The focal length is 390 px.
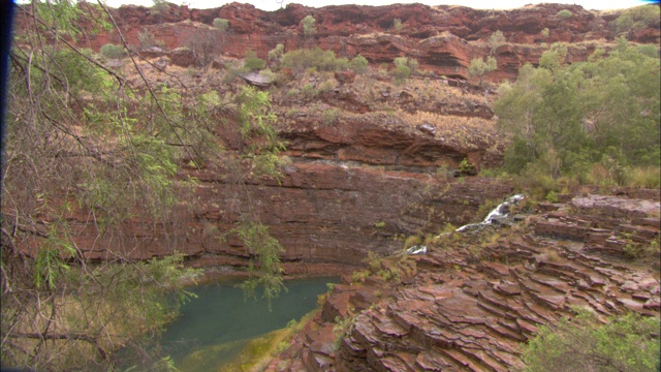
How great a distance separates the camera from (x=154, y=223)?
2689 millimetres

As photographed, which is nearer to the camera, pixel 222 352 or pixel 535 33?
pixel 222 352

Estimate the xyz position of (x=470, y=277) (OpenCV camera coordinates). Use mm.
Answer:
(2812, 1837, 7750)

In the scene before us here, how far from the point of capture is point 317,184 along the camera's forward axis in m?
17.0

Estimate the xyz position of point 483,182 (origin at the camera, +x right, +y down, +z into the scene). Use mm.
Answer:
(6127, -144, 15406)

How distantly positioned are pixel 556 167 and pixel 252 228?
12279 mm

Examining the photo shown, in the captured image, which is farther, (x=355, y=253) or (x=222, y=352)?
(x=355, y=253)

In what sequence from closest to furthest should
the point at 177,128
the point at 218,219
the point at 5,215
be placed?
the point at 5,215 → the point at 177,128 → the point at 218,219

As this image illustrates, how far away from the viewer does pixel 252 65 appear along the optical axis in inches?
1048

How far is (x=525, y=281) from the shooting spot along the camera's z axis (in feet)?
20.8

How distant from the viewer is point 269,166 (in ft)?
11.3

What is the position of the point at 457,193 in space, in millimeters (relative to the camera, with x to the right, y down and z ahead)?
(5111, 313, 15578)

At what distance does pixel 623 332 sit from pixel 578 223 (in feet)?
17.0

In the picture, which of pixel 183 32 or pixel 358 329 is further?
pixel 183 32

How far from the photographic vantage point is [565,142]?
13.0m

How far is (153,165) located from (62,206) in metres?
0.65

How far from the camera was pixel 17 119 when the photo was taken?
1979 millimetres

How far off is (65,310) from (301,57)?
84.4 ft

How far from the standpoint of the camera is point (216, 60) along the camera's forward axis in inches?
1124

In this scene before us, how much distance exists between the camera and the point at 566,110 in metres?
13.0

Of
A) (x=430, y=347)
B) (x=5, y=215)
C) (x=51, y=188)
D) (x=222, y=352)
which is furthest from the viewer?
(x=222, y=352)

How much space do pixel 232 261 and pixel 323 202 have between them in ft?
15.0

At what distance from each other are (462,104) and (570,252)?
17050mm
